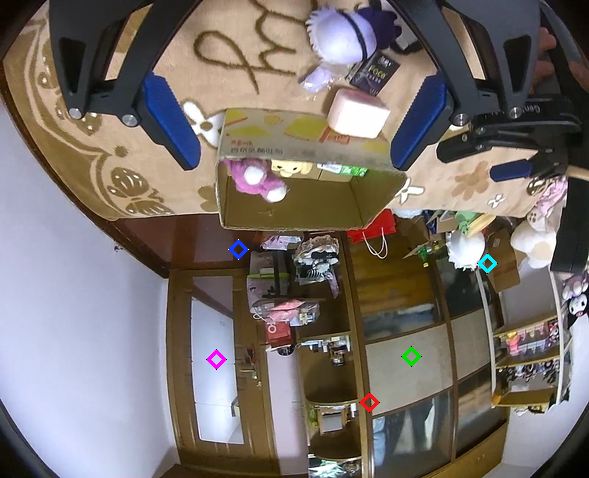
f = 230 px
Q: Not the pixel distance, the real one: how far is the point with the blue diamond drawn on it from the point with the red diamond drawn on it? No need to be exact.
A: 144 centimeters.
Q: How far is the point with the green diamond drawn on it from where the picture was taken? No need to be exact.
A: 114 centimeters.
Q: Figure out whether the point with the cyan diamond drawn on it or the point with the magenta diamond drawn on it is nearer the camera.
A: The point with the cyan diamond drawn on it.
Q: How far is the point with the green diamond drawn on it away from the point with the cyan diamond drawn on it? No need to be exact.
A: 73 centimeters.
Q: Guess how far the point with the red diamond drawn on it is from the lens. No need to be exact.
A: 101 centimeters.
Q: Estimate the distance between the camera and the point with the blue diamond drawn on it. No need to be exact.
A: 175 centimeters.
